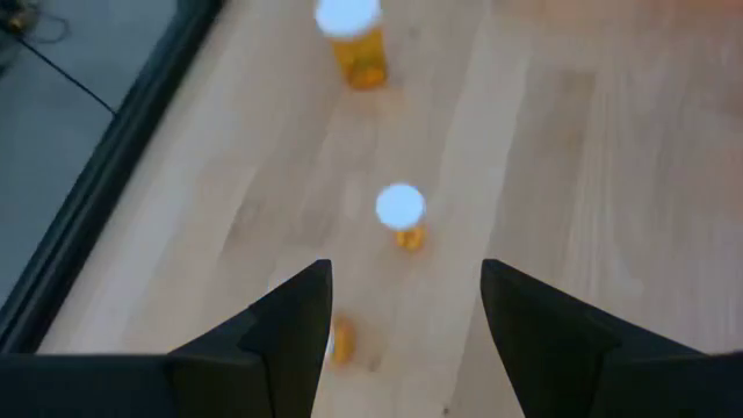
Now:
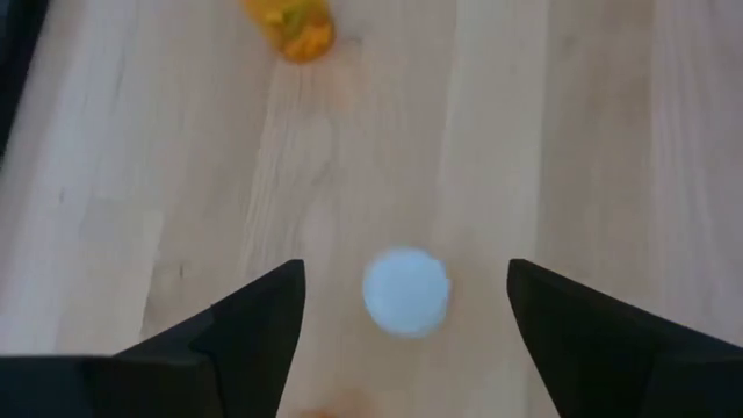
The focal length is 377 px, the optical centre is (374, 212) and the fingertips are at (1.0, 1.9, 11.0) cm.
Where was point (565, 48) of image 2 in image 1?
[532, 101]
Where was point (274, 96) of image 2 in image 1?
[339, 109]
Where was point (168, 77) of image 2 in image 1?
[272, 89]
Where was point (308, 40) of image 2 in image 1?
[367, 76]
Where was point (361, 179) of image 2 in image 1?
[387, 165]
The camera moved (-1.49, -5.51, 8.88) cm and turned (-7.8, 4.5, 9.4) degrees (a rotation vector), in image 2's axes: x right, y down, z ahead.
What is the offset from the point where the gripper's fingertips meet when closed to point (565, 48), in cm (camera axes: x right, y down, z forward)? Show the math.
In image 1: (532, 101)
Lens distortion: small
With the camera's turn undone = (532, 101) rotated by (7.8, -4.5, -9.4) degrees = (481, 24)
Disparity in x = 481 - 565 = -84 px
Pixels from centre = 481 - 374 = 107 px
Depth = (focal length * move right - pixels from centre * move ahead) / disparity = (377 * (-1.49) - 107 * 8.88) / (-84) = (-561.73 - 950.16) / (-84) = -1511.89 / (-84) = 18.0 cm
Right of the camera = (x - centre x) * depth / focal length = (565 - 374) * 18.0 / 377 = 9.1 cm
Down from the camera = (y - centre y) * depth / focal length = (48 - 212) * 18.0 / 377 = -7.8 cm
From the fingertips = (right, down, depth) - fingertips = (9.1, -7.8, 18.0) - (1.0, 1.9, 11.0) = (8.1, -9.7, 7.0) cm
Would closing now pinch that exact spot? no
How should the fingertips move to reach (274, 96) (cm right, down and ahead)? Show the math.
In image 1: (339, 109)
Lens distortion: small
With the camera's turn undone = (339, 109) rotated by (7.8, -4.5, -9.4) degrees = (285, 60)
Disparity in y = 60 - 96 = -36 px
Pixels from centre = 60 - 212 = -152 px
Depth = (focal length * move down - pixels from centre * move ahead) / disparity = (377 * (-5.51) - (-152) * 8.88) / (-36) = (-2077.27 - (-1349.76)) / (-36) = -727.51 / (-36) = 20.2 cm
Right of the camera = (x - centre x) * depth / focal length = (274 - 374) * 20.2 / 377 = -5.4 cm
Down from the camera = (y - centre y) * depth / focal length = (96 - 212) * 20.2 / 377 = -6.2 cm
From the fingertips = (right, down, depth) - fingertips = (-5.4, -6.2, 20.2) - (1.0, 1.9, 11.0) = (-6.4, -8.1, 9.2) cm
Would closing now pinch that exact spot? no
